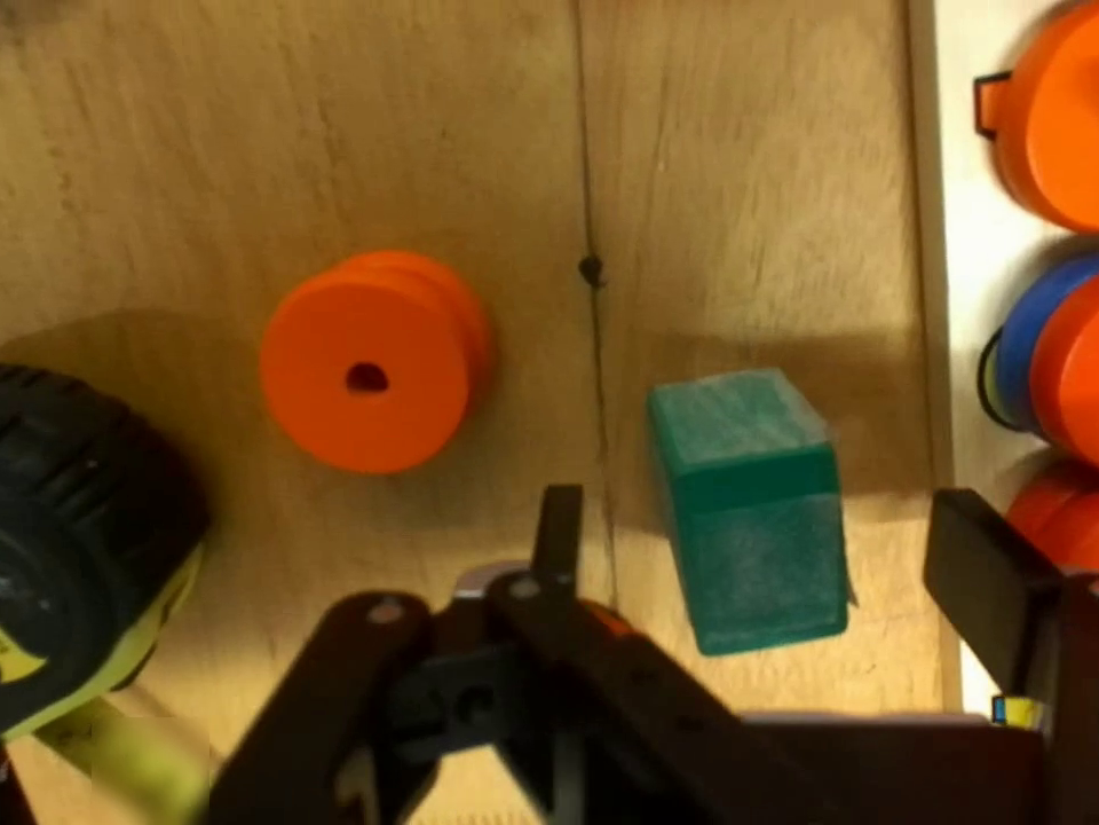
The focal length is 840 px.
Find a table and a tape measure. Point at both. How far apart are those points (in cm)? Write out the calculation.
Table: at (270, 138), depth ~ 15.0 cm
Tape measure: at (32, 550), depth ~ 13.7 cm
Offset across the image ~ 7.9 cm
Depth offset = 15.0 - 13.7 = 1.3 cm
Distance = sqrt(offset across the image**2 + depth offset**2) = sqrt(7.9**2 + 1.3**2) = 8.0 cm
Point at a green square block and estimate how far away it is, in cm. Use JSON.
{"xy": [754, 523], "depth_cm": 13.8}
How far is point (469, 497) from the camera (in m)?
0.179
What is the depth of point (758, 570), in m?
0.141
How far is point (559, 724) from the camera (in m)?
0.100
